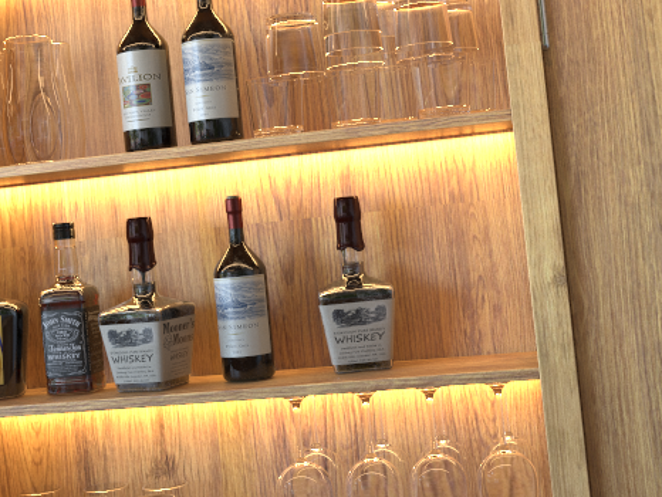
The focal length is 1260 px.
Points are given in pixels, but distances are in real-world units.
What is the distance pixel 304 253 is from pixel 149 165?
301 millimetres

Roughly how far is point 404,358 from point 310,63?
1.72 feet

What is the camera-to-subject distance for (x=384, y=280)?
204 centimetres

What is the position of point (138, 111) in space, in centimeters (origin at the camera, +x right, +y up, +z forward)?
(-31, 22, 201)

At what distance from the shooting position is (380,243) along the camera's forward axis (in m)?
2.12

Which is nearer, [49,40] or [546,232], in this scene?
[546,232]

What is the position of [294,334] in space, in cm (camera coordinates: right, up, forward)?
(-6, -14, 215)

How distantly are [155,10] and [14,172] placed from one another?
0.39 m

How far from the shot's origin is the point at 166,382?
2013 millimetres

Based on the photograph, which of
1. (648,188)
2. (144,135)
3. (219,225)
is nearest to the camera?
(648,188)

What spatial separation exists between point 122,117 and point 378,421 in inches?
25.5

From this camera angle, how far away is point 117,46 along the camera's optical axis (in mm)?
2034

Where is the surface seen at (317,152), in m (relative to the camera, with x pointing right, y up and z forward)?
(-0.02, 0.16, 2.13)

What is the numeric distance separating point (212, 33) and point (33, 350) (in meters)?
0.67

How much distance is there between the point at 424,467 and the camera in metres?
1.93

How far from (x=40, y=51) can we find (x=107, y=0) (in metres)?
0.22

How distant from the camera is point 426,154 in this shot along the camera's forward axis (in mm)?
2095

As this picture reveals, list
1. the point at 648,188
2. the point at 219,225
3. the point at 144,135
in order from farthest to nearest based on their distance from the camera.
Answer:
the point at 219,225 → the point at 144,135 → the point at 648,188

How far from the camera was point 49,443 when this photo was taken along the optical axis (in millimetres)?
2234

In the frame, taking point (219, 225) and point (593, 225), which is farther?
point (219, 225)

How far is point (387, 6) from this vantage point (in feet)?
6.49

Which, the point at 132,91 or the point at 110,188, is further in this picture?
the point at 110,188

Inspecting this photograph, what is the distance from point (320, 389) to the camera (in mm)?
1925
